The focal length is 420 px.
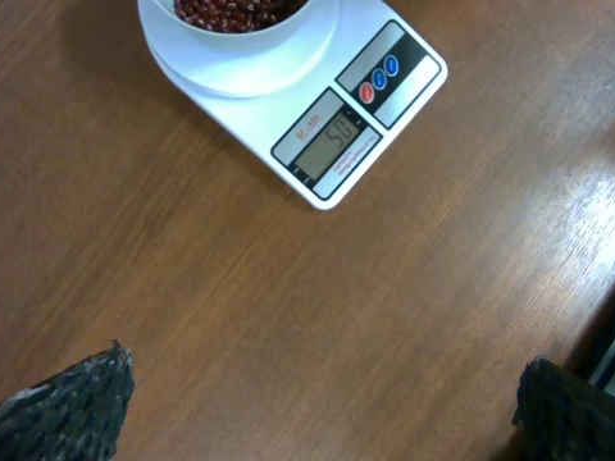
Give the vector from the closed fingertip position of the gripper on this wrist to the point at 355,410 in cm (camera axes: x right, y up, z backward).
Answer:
(3.1, -10.1, -21.5)

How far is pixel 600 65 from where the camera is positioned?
13.09 inches

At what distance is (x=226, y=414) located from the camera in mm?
310

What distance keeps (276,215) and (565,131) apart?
0.808 feet

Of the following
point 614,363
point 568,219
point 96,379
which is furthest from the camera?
point 568,219

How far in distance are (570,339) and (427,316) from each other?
11.7cm

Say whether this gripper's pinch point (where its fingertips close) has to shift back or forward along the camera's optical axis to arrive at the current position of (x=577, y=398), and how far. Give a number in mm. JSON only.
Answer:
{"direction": "back", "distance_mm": 21}

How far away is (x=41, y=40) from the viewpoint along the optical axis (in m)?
0.338

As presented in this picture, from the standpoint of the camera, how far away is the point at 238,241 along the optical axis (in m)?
0.321

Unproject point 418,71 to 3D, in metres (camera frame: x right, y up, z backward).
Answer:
(0.085, 0.122, -0.314)

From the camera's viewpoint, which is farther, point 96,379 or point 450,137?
point 450,137

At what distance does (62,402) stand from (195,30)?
23.0 centimetres

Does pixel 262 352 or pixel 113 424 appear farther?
pixel 262 352

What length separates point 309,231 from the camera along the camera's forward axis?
1.056 feet

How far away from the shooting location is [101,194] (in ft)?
1.069

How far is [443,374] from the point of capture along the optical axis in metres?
0.311

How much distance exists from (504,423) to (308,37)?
0.323 m

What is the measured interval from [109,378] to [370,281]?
0.809ft

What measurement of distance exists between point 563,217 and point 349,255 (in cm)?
17.6

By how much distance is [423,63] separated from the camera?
315 mm

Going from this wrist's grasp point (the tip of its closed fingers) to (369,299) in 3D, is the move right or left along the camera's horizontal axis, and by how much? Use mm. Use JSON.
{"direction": "right", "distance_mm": 43}

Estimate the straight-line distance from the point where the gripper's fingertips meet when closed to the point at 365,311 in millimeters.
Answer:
226

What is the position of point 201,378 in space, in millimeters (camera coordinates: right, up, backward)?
(-78, -110, -312)

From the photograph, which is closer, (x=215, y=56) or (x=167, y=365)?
(x=215, y=56)

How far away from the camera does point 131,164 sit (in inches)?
12.90

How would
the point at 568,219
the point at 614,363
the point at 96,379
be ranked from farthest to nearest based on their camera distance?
the point at 568,219, the point at 614,363, the point at 96,379

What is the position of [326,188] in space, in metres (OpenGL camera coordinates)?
(0.014, 0.031, -0.308)
